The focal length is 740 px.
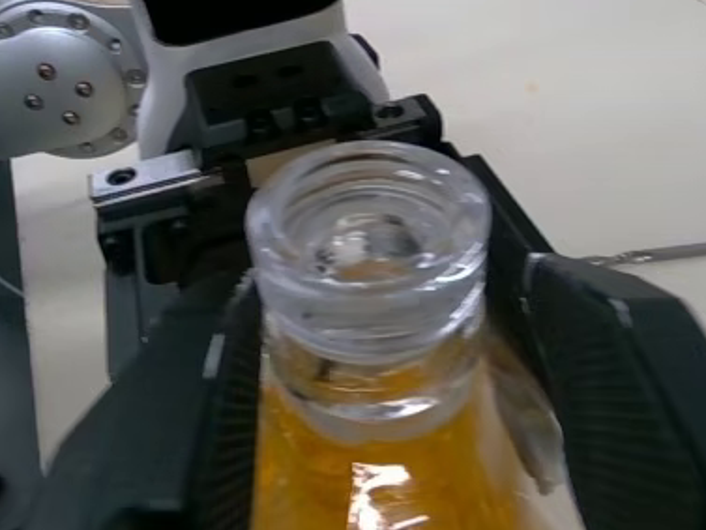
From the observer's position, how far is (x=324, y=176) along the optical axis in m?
0.093

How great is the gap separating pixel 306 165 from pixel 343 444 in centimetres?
3.7

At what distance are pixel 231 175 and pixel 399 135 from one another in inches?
1.40

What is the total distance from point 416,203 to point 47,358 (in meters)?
0.231

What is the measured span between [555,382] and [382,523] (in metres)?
0.031

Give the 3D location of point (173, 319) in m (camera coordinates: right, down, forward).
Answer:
(-0.020, 0.006, 0.080)

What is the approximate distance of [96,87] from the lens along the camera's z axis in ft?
0.725

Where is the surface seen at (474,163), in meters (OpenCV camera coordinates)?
(0.027, -0.023, 0.164)

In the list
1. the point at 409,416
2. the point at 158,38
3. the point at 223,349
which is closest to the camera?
the point at 223,349

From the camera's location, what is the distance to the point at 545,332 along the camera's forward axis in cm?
8.9

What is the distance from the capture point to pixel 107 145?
0.245 metres

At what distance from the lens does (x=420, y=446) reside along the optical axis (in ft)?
0.322

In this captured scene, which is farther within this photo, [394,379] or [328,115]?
[328,115]

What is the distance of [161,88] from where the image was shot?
16.2cm

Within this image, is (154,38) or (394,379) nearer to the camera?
(394,379)

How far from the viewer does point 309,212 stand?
3.61 inches

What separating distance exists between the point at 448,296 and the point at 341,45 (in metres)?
0.093

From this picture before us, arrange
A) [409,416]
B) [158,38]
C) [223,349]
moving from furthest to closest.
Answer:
[158,38], [409,416], [223,349]

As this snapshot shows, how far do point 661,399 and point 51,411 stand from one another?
9.64 inches

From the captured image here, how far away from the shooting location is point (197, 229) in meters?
0.148

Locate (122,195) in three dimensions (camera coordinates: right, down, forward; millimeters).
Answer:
(-46, -14, 144)

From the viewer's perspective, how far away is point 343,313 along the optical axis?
0.085 metres

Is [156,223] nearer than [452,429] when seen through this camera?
No
